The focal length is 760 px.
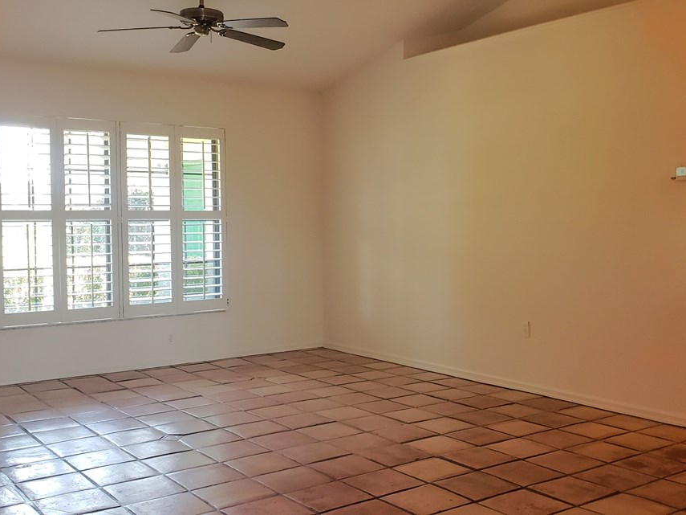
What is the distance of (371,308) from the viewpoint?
746 cm

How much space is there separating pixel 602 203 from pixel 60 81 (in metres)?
4.58

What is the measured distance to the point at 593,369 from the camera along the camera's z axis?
5.25 meters

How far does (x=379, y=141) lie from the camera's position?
23.7 ft

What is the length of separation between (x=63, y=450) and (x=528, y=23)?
15.3 ft

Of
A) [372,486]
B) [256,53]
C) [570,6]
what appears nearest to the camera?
[372,486]

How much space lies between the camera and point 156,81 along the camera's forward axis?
7.07 meters

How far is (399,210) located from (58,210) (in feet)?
9.68

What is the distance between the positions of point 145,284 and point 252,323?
1.19 metres

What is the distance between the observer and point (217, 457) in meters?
4.31

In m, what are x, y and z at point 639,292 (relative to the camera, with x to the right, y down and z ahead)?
(1.98, 0.23, 4.95)

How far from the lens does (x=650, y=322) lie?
489 centimetres

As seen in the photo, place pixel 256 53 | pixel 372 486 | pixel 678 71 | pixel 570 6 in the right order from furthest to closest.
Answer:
1. pixel 256 53
2. pixel 570 6
3. pixel 678 71
4. pixel 372 486

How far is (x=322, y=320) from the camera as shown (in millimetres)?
8228

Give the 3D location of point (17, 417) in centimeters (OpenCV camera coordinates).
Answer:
(-221, 109, 532)

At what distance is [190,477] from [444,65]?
161 inches

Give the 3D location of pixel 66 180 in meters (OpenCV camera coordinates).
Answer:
(-2.34, -0.65, 6.59)

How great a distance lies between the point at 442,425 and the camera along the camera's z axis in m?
4.89

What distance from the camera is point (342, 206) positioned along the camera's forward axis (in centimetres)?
785

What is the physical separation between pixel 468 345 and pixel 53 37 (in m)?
4.11

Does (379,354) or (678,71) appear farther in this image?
(379,354)

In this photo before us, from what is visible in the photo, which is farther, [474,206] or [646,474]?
[474,206]
